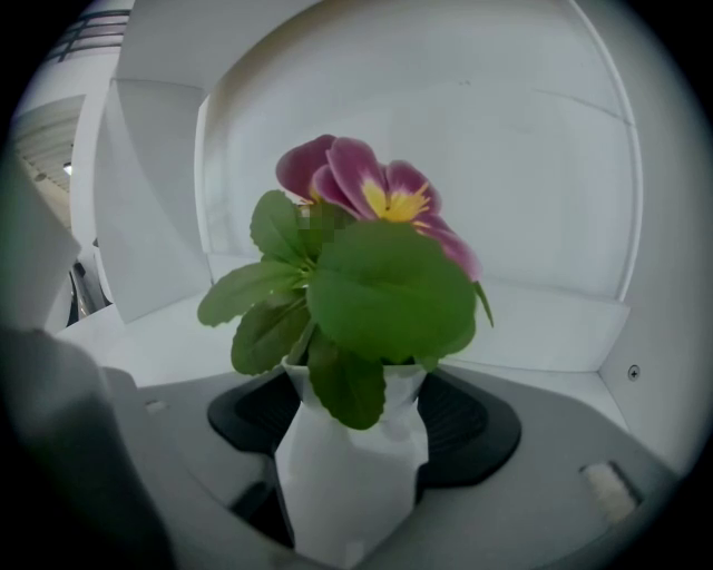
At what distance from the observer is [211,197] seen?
387mm

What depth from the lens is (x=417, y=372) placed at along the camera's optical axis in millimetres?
66

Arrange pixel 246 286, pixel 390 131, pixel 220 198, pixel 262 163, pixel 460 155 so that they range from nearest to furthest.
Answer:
pixel 246 286 → pixel 460 155 → pixel 390 131 → pixel 262 163 → pixel 220 198

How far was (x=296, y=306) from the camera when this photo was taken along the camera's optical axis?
2.67 inches

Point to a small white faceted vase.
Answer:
(351, 472)

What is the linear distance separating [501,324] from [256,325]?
200mm

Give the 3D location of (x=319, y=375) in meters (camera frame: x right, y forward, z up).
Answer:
(-0.015, 0.061, -0.037)

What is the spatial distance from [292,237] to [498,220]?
0.17 metres

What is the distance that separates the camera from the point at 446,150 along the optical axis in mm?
127

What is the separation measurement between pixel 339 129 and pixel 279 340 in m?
0.24

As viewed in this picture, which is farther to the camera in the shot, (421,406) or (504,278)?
(504,278)

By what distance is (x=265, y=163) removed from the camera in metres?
0.24

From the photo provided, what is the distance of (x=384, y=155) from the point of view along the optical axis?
0.16 meters

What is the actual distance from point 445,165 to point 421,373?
0.579 feet

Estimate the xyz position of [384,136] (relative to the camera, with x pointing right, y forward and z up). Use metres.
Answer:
(0.029, 0.147, 0.159)

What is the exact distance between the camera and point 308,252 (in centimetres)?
6.8

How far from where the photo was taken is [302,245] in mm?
67

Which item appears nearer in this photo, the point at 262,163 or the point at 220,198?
the point at 262,163
